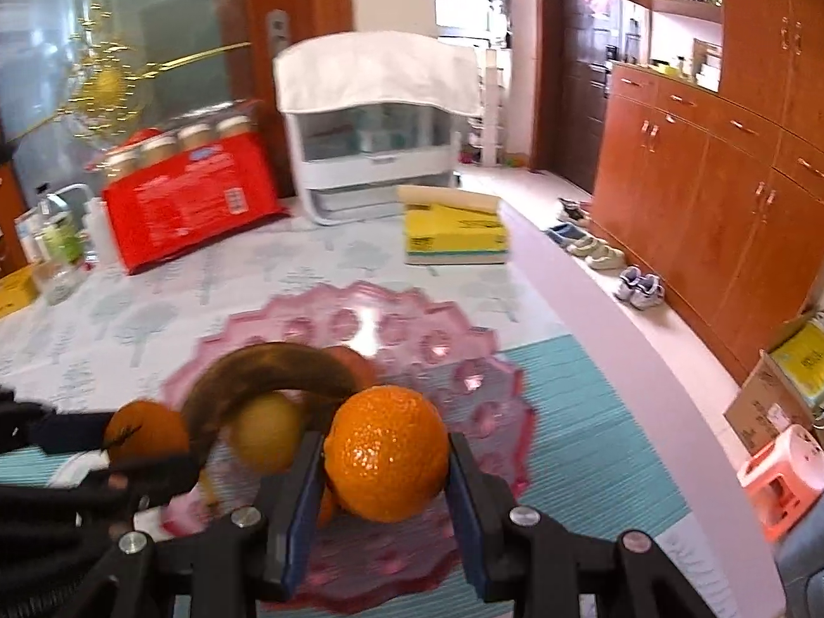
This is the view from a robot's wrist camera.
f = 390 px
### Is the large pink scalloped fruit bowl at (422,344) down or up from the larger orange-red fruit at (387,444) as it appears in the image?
Up

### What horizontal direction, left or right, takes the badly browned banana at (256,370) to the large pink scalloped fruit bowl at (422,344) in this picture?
Right

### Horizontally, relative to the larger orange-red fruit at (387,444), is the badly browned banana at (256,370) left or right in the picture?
Left

